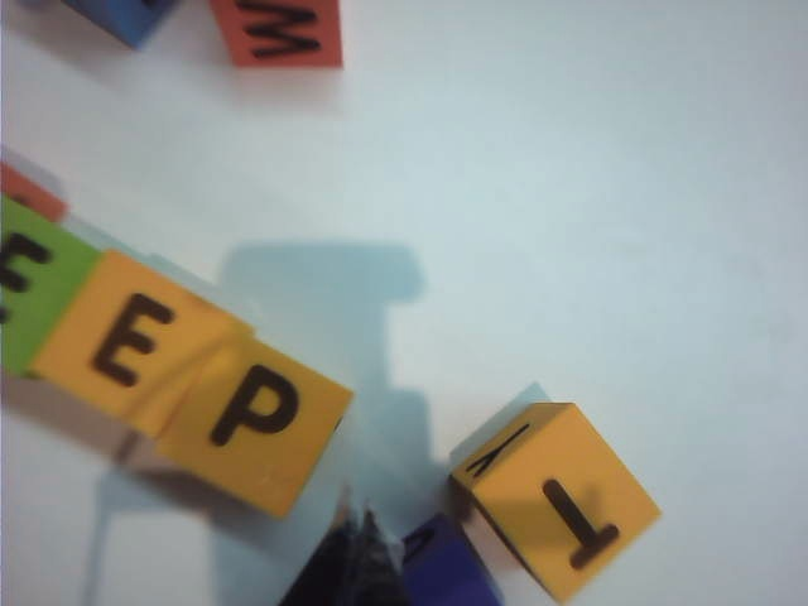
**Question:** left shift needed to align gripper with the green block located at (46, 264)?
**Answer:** Yes.

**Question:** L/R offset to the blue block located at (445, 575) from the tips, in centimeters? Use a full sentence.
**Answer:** To line the gripper up with the blue block located at (445, 575), it needs to move 1.9 cm to the right.

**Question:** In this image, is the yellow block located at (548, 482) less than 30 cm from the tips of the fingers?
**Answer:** Yes.

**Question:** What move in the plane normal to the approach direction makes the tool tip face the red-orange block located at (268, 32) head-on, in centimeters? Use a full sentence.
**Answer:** To line the gripper up with the red-orange block located at (268, 32), it should move 5.6 cm to the left and 5.1 cm up.

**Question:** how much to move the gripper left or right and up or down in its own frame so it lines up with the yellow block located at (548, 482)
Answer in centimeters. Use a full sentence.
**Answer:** Aligning the claw with the yellow block located at (548, 482) in the gripper frame takes 5.6 cm to the right and 8.1 cm down.

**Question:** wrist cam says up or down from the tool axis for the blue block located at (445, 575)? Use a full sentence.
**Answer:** Aiming the end effector at the blue block located at (445, 575) requires, in the camera image, a move down.

